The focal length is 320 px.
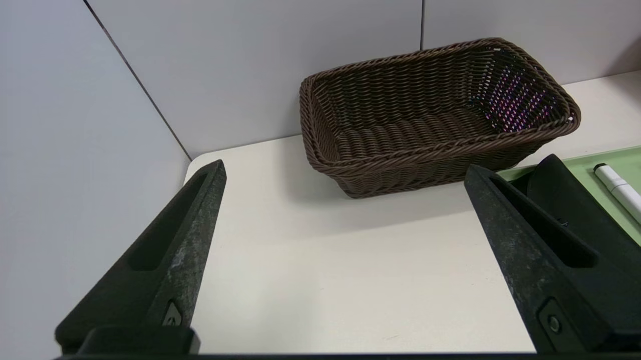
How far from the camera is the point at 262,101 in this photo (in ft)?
1.650

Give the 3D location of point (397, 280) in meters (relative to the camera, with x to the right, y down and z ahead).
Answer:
(0.088, 0.112, 0.353)

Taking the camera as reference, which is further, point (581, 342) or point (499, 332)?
point (499, 332)

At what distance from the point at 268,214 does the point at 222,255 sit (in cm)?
8.1

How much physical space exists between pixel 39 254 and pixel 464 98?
1.810 feet

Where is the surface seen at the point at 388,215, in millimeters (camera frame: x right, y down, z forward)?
(91, 48, 411)

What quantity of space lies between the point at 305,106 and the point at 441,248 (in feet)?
0.791

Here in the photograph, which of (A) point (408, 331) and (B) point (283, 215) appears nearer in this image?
(A) point (408, 331)

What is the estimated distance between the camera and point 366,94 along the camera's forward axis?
48.3 centimetres

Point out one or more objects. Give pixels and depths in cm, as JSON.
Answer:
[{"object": "pouch", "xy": [555, 185], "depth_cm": 35.0}, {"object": "dark basket", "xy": [435, 149], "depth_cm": 33.8}]

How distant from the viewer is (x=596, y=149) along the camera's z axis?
41.9cm

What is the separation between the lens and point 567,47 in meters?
0.468

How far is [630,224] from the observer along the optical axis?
0.344 meters

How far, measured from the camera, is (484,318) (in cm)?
31.3

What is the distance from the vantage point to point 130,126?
0.428m

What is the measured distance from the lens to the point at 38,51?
0.310 meters

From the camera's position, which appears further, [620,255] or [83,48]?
[83,48]

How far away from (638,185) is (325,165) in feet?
1.195
